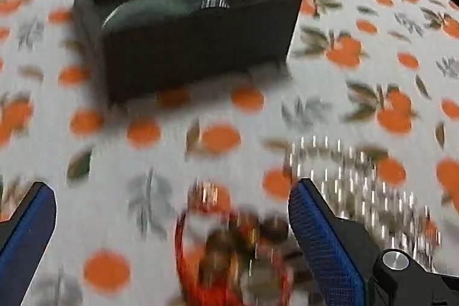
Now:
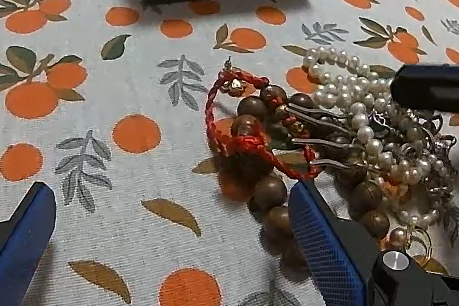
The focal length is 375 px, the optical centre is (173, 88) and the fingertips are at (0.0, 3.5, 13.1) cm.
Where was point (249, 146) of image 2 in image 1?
[215, 303]
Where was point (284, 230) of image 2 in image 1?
out of view
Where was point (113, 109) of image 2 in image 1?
[82, 242]
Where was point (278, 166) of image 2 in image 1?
[247, 305]
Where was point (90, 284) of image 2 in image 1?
out of view
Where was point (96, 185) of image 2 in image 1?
out of view
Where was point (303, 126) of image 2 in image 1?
[275, 254]
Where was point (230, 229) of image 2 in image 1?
out of view
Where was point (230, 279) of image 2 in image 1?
out of view
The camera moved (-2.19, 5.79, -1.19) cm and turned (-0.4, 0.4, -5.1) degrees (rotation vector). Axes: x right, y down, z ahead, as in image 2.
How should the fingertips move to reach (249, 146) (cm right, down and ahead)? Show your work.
In image 1: (215, 303)
Lens distortion: too large to triangulate
Depth by eye ≈ 13.5 cm
Right of the camera = (x − centre x) × depth ÷ focal length = (249 − 173) × 13.5 ÷ 375 = 2.7 cm
Down from the camera = (y − centre y) × depth ÷ focal length = (146 − 88) × 13.5 ÷ 375 = 2.1 cm
Offset = (right, down, depth) − fingertips = (2.7, 2.1, 13.5) − (0.0, 3.5, 13.1) = (2.7, -1.4, 0.4) cm
Between the fingers? maybe
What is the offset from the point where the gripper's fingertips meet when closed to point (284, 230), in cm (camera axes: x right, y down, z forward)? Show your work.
In image 1: out of view, so can't triangulate
Depth by eye ≈ 12.8 cm
Right of the camera ≈ 4.1 cm
Down from the camera ≈ 5.3 cm
Offset = (right, down, depth) − fingertips = (4.1, 5.3, 12.8) − (0.0, 3.5, 13.1) = (4.1, 1.8, -0.3) cm
Between the fingers? maybe
